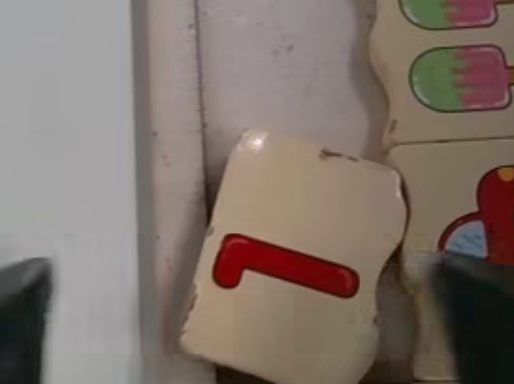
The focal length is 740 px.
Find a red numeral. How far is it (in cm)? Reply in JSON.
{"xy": [241, 251], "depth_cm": 11.1}
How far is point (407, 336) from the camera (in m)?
0.110
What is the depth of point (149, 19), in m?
0.128
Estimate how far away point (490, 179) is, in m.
0.113
